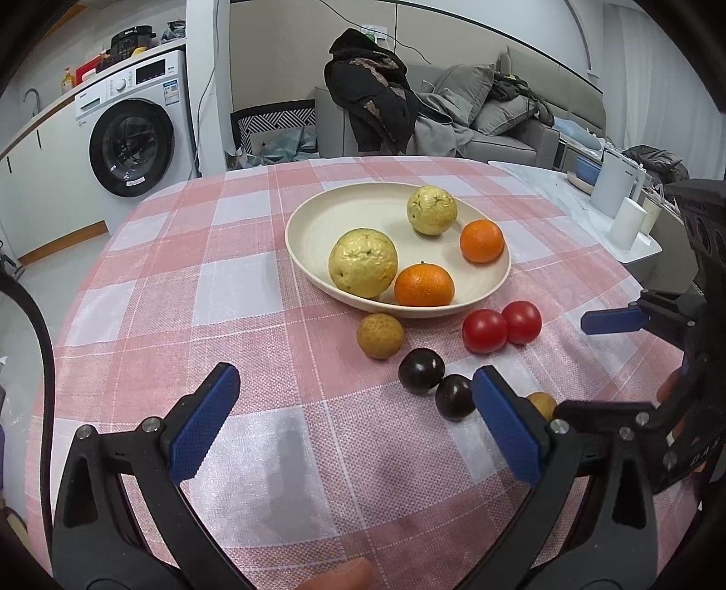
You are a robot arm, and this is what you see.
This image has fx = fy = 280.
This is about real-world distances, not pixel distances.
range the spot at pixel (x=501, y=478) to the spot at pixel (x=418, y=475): 48 millimetres.
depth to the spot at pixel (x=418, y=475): 116 millimetres.
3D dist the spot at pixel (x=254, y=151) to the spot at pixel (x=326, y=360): 1763 millimetres.
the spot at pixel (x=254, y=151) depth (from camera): 1557 millimetres.
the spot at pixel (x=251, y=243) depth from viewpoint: 261 millimetres.
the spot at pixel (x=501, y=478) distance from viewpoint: 109 millimetres.
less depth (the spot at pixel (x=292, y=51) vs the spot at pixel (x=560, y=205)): The spot at pixel (x=560, y=205).
